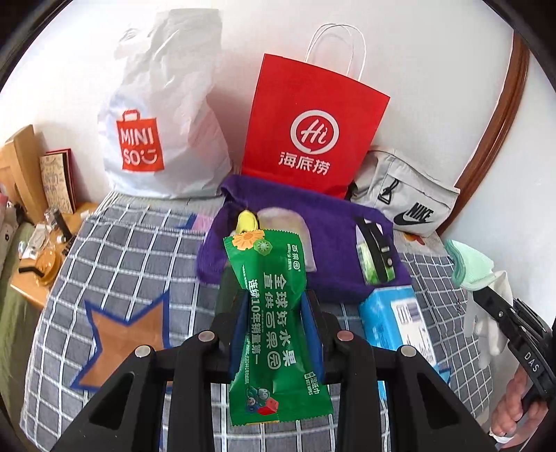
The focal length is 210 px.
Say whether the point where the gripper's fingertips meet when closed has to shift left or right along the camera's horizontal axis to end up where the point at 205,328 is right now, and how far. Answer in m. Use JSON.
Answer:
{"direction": "left", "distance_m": 0.082}

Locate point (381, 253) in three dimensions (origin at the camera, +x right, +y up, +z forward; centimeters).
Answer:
(17.9, -2.1, 32.8)

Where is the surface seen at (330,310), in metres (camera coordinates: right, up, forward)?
(0.082, -0.100, 0.292)

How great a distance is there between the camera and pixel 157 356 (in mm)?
69

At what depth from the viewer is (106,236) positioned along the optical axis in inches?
10.39

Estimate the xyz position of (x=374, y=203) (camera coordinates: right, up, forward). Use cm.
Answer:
(22.3, 8.6, 43.8)

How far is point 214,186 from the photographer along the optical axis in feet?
1.202

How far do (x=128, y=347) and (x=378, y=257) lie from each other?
38.6 centimetres

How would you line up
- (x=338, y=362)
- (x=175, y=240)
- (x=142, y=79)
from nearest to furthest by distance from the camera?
(x=338, y=362), (x=142, y=79), (x=175, y=240)

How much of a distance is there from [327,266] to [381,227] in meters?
0.161

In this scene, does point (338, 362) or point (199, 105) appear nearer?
point (338, 362)

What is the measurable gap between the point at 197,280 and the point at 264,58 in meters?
0.340

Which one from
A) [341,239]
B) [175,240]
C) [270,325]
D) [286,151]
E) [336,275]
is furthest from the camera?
[341,239]

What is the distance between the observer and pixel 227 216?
32.1cm

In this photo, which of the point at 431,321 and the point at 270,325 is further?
the point at 431,321

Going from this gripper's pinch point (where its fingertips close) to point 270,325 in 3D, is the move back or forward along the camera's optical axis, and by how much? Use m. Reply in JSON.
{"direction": "back", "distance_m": 0.019}

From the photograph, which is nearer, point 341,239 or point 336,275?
point 336,275

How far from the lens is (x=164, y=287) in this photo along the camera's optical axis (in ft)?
0.831

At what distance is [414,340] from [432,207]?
1.207 ft

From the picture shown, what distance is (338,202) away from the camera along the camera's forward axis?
0.424m

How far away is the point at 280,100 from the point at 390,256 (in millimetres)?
316

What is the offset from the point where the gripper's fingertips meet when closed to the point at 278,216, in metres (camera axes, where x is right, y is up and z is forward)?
(0.007, 0.073, 0.194)

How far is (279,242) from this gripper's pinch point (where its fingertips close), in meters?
0.035

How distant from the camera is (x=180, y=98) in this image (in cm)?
20.9

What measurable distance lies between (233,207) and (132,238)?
0.173 m

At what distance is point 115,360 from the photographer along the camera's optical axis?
16.9 centimetres

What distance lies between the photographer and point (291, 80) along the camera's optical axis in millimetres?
261
